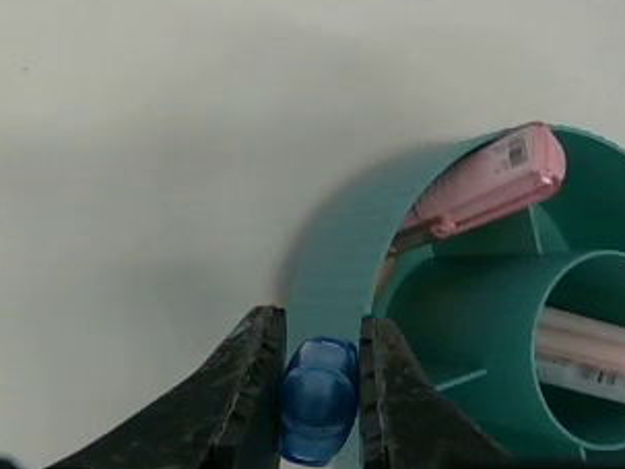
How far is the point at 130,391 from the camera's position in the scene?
1.004 feet

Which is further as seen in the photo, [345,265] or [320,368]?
[345,265]

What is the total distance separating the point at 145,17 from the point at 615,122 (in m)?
0.238

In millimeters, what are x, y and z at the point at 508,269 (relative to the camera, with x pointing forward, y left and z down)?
(262, -64, 12)

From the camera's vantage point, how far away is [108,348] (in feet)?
0.997

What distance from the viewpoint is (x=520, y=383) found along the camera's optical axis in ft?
0.784

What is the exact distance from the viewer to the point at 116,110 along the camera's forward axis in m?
0.310

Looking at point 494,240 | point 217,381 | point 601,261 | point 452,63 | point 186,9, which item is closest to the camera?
point 217,381

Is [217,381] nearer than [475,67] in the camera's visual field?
Yes

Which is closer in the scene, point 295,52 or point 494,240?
point 494,240

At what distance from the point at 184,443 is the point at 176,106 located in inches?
9.67

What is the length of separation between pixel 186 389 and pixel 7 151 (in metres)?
0.217

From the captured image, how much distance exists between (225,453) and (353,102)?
278 millimetres

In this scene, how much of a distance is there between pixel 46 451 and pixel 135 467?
23.5cm

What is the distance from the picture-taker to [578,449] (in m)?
0.242

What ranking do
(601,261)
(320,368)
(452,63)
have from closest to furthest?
(320,368), (601,261), (452,63)

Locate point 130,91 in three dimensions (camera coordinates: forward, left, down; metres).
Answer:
(0.312, 0.069, -0.054)

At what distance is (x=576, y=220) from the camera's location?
1.102ft

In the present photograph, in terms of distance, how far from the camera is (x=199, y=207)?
1.049 feet

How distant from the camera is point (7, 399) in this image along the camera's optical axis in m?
0.290

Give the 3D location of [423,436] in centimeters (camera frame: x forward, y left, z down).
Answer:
(8.7, -1.2, 2.2)

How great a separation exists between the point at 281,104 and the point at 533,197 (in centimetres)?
12.8

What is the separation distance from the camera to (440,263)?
310mm
